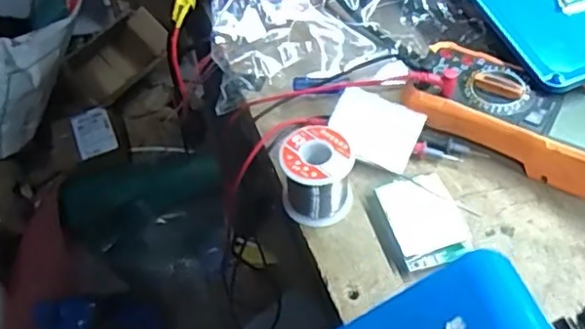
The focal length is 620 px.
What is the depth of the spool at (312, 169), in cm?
46.5
